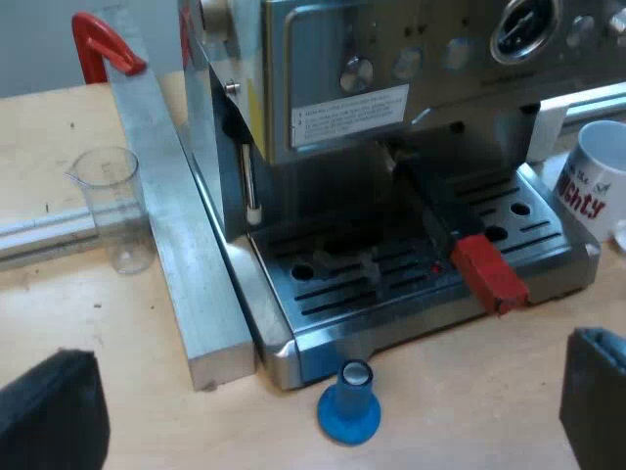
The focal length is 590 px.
Exceeds 100 millimetres in width: the blue tamper at pixel (x=349, y=403)?
=> no
The red clamp at pixel (x=103, y=44) is how far from the camera? (Unit: mm) A rough figure will do. Don't use digits.
=> six hundred ninety-nine millimetres
Which is farther out, the metal bar at pixel (x=176, y=235) or the blue tamper at pixel (x=349, y=403)?
=> the metal bar
Kindly provide the distance between the mug at pixel (x=598, y=181) and the espresso machine at pixel (x=391, y=88). (Unit: mm) A rough figure will do. Don't use digits.
=> three hundred twenty-nine millimetres
